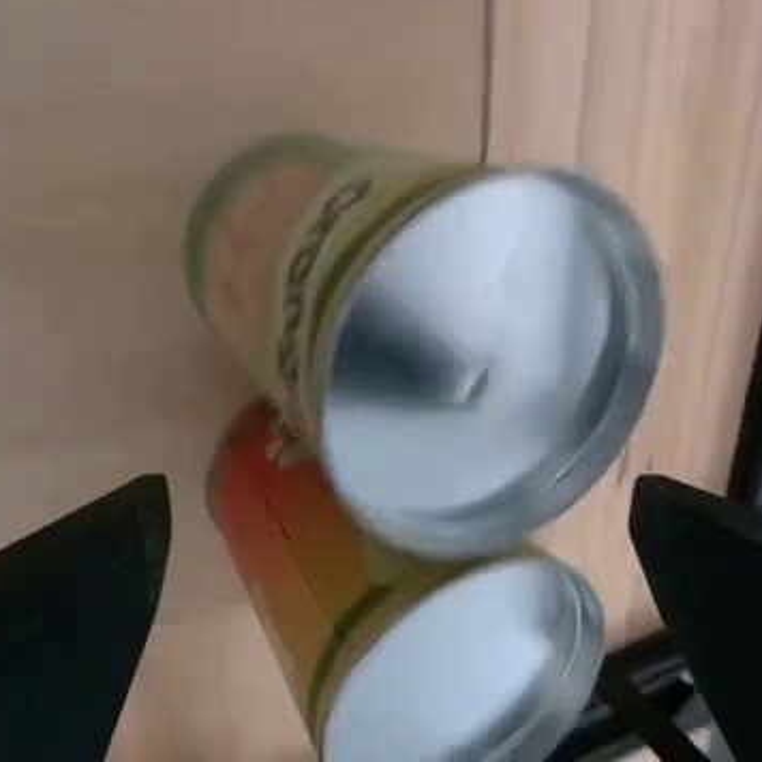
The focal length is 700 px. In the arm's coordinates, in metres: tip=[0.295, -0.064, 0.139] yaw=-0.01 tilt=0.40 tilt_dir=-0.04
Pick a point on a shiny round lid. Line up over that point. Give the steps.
Shiny round lid: at (495, 354)
Where the gripper would land: (393, 479)
Gap right in the picture: about 0.018 m
Gap up in the picture: about 0.019 m
Picture right, in the arm's axes = (cos(yaw), sin(yaw)) = (cos(-0.01), sin(-0.01)) = (1.000, -0.010)
Picture up, in the arm's axes = (-sin(yaw), cos(yaw)) = (0.010, 1.000)
Move = gap right * picture right + gap up * picture up = 0.018 * (1.000, -0.010) + 0.019 * (0.010, 1.000) = (0.018, 0.019) m
Target = tip + move = (0.295, -0.064) + (0.018, 0.019) = (0.313, -0.045) m
Length of the move = sqrt(0.018^2 + 0.019^2) = 0.026 m
Lined up before the move (within 0.02 m)? 0.026 >= 0.02, so no
